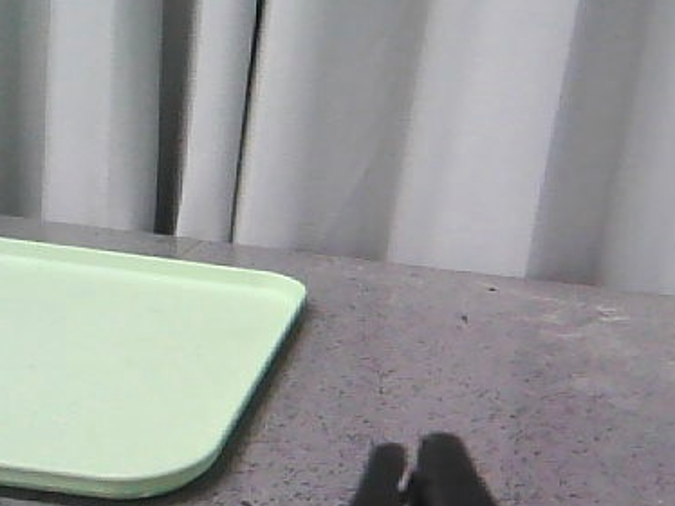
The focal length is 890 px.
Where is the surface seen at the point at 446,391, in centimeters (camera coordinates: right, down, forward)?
(5.6, 7.1, 45.3)

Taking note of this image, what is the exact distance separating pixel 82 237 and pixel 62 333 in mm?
205

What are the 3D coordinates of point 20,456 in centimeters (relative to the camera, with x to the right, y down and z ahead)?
(-12.2, 7.9, 35.8)

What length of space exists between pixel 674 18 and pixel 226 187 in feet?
1.144

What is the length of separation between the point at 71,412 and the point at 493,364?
8.84 inches

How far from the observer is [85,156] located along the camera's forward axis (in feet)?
2.276

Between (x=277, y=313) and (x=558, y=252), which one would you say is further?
(x=558, y=252)

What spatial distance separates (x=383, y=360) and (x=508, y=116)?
243 mm

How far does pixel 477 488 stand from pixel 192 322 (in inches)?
16.97

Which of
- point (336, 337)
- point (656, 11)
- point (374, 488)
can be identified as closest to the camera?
point (374, 488)

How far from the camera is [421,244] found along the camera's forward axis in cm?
68.6

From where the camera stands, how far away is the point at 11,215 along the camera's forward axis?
72.9cm

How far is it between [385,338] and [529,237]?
0.195m

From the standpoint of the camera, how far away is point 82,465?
0.355m

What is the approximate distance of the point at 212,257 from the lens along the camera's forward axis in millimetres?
654

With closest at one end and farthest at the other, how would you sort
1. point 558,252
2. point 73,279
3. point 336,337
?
1. point 336,337
2. point 73,279
3. point 558,252

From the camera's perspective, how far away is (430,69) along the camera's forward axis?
2.110ft

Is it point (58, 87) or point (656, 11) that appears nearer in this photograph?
point (656, 11)

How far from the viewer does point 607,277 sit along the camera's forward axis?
67.1cm

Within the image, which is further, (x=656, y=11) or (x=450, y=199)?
(x=450, y=199)

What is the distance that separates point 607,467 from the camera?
0.388 meters

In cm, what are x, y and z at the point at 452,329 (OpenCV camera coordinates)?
(7.1, 4.7, 54.4)

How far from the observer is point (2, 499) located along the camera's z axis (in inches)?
13.14
